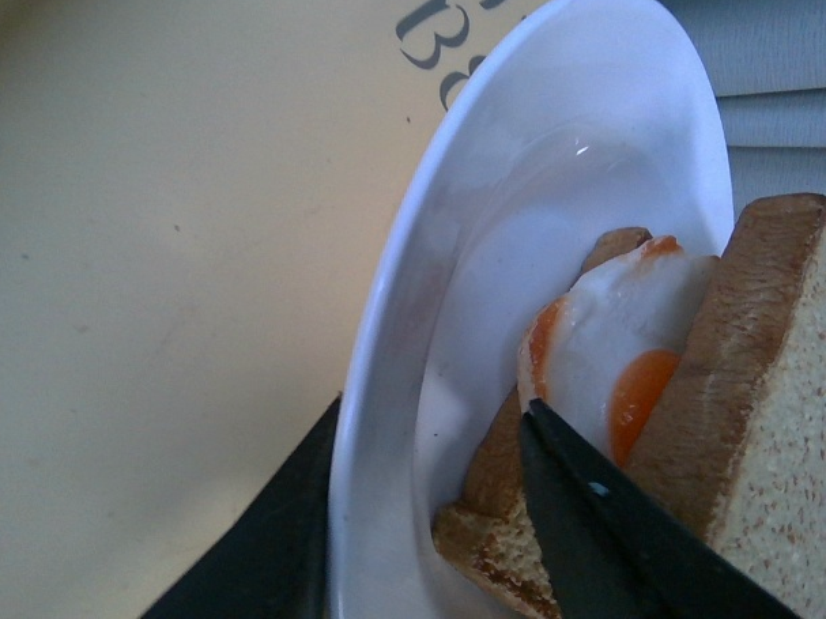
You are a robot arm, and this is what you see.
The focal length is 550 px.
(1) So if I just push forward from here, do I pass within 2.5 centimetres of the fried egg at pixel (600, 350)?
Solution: No.
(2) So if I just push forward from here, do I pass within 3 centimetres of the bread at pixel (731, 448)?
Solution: No.
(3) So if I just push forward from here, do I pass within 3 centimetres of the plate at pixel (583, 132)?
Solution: No.
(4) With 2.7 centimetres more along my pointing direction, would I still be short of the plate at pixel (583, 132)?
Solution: Yes.
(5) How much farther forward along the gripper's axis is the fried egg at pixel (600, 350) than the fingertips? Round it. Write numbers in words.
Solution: Three centimetres.
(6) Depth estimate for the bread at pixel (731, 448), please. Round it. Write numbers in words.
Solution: Eleven centimetres.
